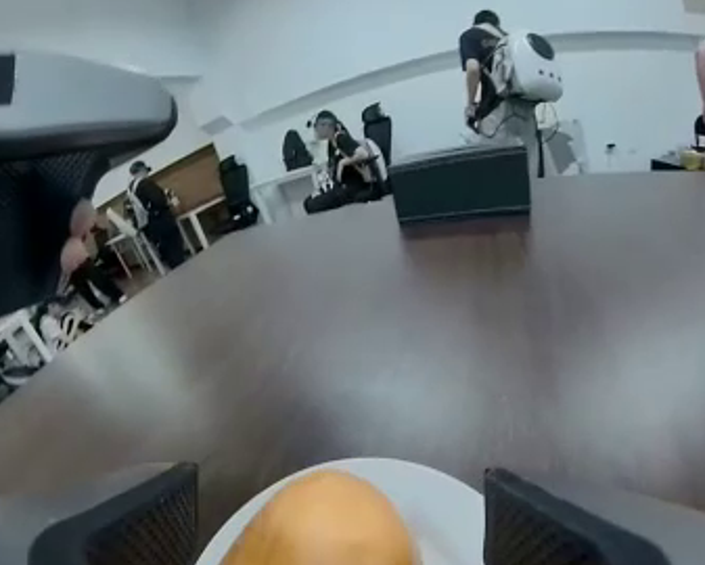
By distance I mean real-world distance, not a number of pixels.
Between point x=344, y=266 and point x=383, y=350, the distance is 21 centimeters.
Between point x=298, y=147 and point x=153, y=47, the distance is 205 centimeters.
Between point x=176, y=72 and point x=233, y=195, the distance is 169 centimeters.
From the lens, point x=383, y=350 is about 26 centimeters away.
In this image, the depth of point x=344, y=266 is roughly 45 centimeters.
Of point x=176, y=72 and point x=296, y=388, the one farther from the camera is point x=176, y=72.
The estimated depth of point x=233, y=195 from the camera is 402 centimeters.
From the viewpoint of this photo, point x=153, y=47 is 276 centimeters away.
